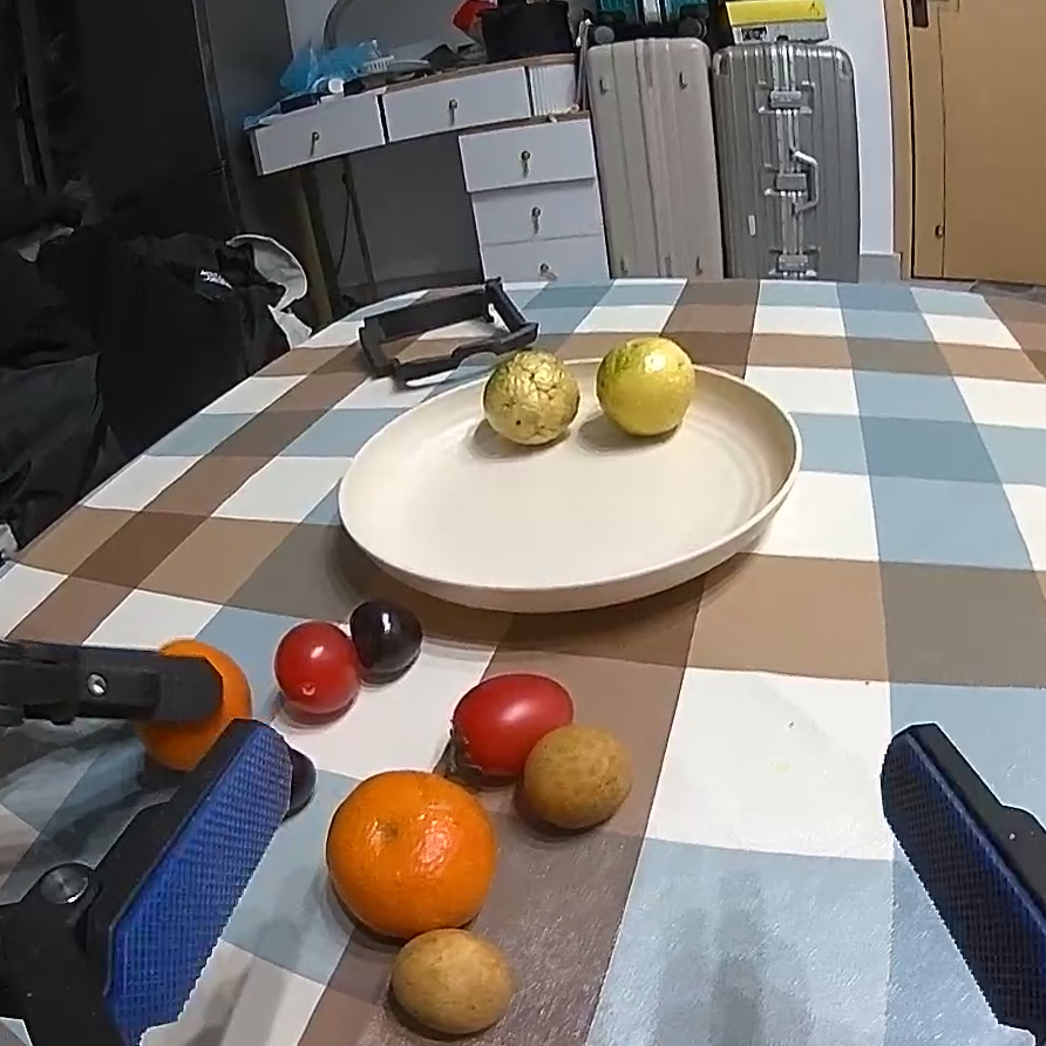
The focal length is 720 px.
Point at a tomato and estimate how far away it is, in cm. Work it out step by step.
Position in the image: (503, 714)
Edges: (463, 762), (548, 677)
Size in pixels = √((548 − 463)² + (762 − 677)²) = 120 px
Physical size ≈ 3.4 cm
Depth = focal length × physical size / size in pixels = 720 × 3.4 / 120 = 20.4 cm
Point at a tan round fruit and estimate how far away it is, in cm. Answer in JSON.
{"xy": [450, 979], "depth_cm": 12.8}
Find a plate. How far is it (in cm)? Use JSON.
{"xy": [595, 518], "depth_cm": 30.1}
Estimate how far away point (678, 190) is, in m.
1.645
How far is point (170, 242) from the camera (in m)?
0.899
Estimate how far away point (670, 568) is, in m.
0.229
